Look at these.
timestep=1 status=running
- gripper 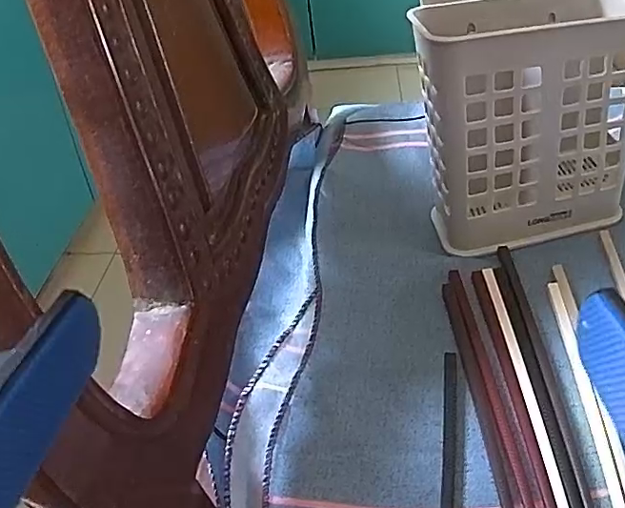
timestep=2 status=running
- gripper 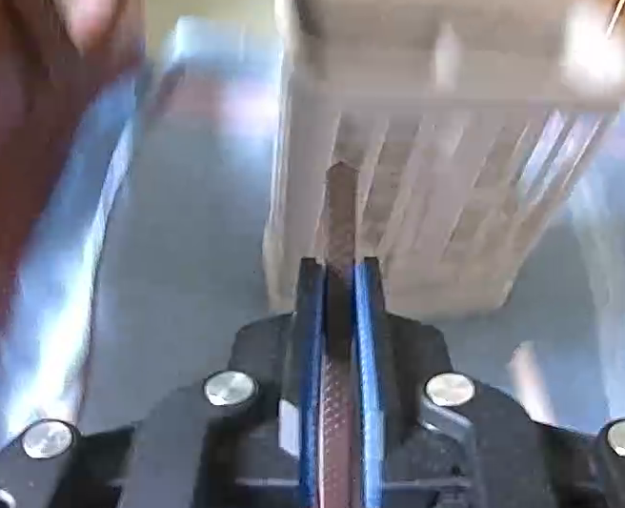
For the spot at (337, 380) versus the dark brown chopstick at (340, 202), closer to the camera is the spot at (337, 380).
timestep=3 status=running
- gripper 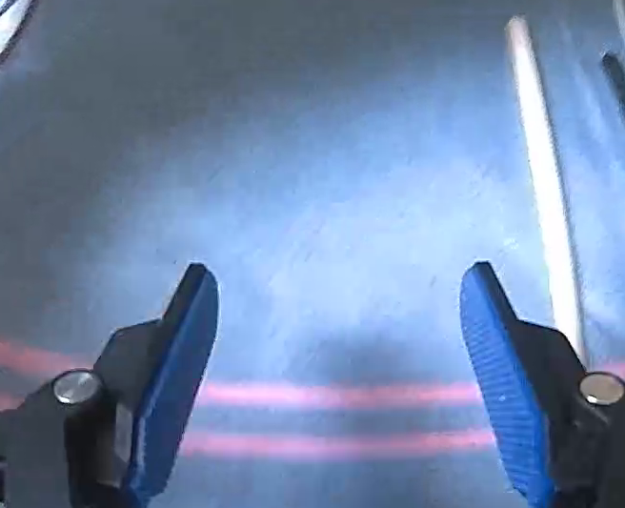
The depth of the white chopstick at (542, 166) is 20.9 centimetres.
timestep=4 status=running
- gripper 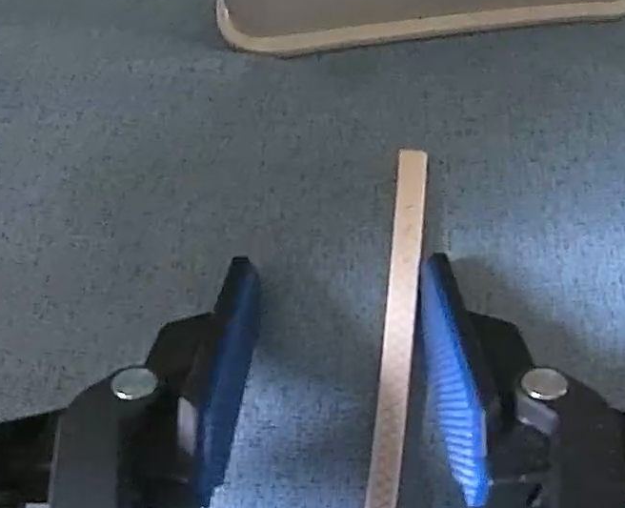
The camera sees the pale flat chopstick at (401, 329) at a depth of 12.9 centimetres.
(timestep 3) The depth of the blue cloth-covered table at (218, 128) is 19.3 centimetres.
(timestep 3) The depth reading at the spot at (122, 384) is 8.5 centimetres.
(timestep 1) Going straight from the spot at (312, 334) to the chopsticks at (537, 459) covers 14.7 centimetres.
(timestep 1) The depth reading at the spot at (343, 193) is 44.7 centimetres.
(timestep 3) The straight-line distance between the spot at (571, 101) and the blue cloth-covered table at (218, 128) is 14.9 centimetres.
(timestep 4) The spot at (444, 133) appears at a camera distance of 14.6 centimetres.
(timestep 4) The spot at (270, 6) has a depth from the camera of 14.6 centimetres.
